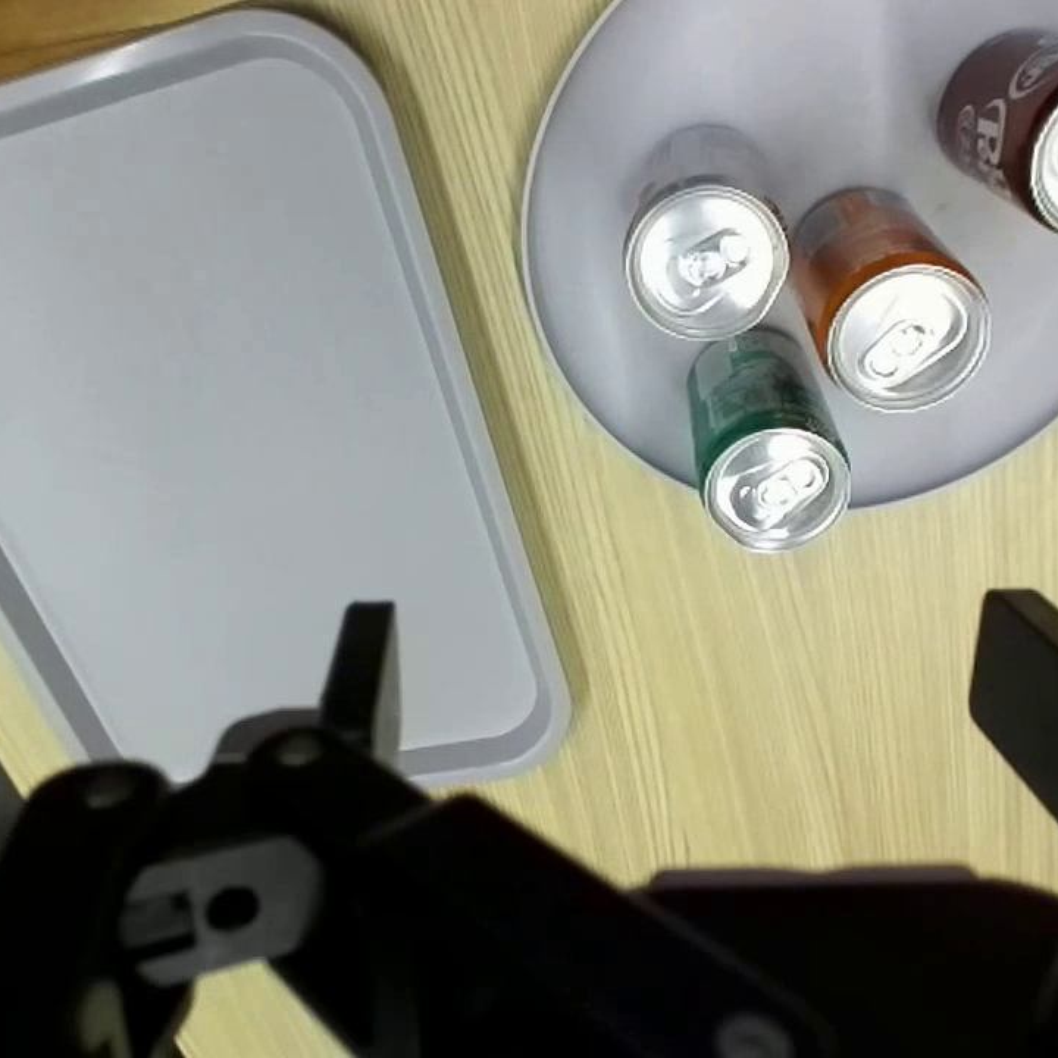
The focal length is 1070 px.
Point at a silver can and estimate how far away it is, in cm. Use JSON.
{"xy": [707, 244], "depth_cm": 36.7}
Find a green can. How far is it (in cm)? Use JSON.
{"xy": [766, 443], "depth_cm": 40.0}
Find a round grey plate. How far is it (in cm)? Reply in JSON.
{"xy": [819, 75], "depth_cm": 42.9}
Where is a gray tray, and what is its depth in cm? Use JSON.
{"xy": [106, 252], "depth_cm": 49.8}
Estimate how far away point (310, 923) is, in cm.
11.0
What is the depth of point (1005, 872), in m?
0.630
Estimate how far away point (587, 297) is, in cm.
48.3
